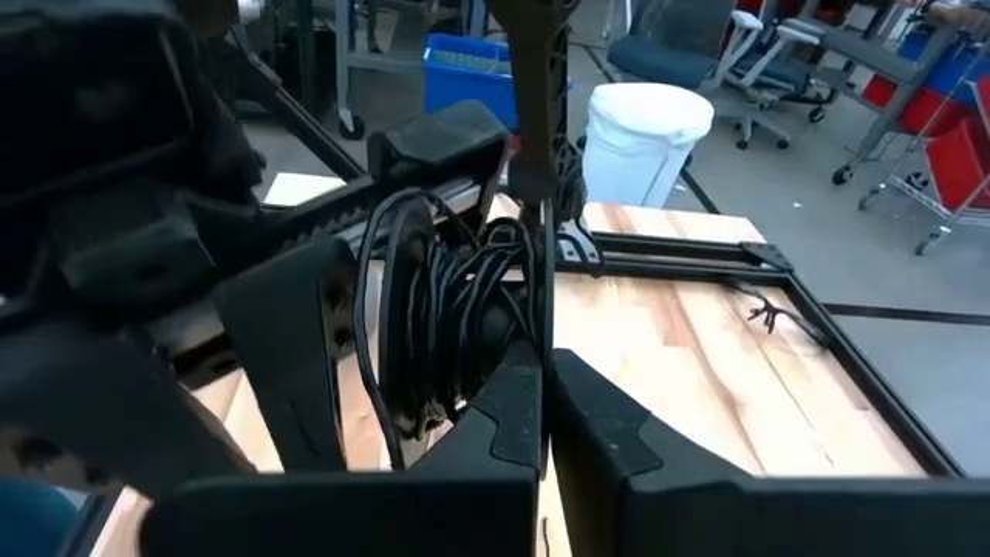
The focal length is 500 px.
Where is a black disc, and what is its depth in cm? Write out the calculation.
Position in the image: (413, 232)
Endpoints: (396, 422), (411, 201)
Size in pixels = sqrt((411 - 396)^2 + (422 - 201)^2) = 222 px
True size ≈ 5.1 cm
Depth = focal length * true size / size in pixels = 500 * 5.1 / 222 = 11.5 cm
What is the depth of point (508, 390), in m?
0.081
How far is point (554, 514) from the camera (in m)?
0.405
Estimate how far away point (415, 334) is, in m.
0.115
